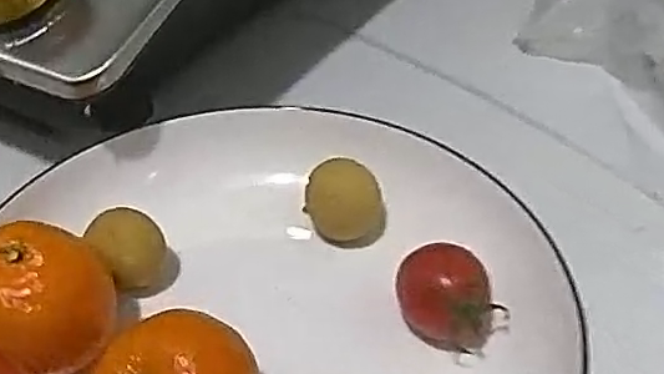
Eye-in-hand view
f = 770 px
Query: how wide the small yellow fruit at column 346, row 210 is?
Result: ~1.0 inches
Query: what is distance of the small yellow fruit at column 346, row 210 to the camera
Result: ~9.2 inches
